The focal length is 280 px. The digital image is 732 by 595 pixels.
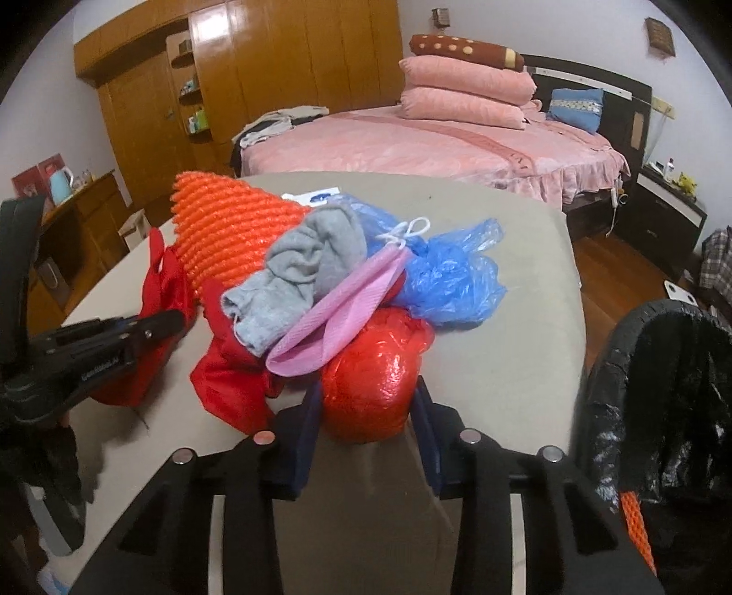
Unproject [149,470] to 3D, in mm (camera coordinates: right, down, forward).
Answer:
(-129, 94, 110)

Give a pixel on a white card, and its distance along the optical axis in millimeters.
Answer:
(316, 197), 196 millimeters

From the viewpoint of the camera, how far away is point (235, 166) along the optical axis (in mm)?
1494

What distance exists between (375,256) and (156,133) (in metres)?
3.651

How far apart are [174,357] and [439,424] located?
188mm

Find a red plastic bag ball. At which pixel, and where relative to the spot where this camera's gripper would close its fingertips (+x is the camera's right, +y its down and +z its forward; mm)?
(371, 375), offset (1, -12, -22)

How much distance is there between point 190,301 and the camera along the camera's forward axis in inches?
7.33

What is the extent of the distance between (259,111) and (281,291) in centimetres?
311.7

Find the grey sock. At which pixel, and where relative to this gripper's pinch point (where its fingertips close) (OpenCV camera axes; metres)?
(307,261), offset (-0.028, -0.060, -0.003)

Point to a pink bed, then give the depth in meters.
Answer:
[435, 142], 0.708 meters

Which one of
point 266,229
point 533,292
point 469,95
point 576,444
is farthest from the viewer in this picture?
point 469,95

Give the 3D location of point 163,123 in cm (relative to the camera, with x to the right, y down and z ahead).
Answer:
(-228.9, -213.1, 198.5)

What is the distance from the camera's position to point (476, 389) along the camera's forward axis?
138 millimetres

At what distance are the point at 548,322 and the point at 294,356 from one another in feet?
0.530

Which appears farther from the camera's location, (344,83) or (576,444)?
(344,83)

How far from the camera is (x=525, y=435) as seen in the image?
0.114 metres

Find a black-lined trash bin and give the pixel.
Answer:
(664, 389)

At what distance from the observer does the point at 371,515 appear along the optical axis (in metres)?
0.099

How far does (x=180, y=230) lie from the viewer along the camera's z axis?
16.0 centimetres

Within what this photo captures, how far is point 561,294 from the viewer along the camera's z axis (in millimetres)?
179

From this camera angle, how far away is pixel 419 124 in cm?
93.9

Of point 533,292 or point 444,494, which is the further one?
point 533,292
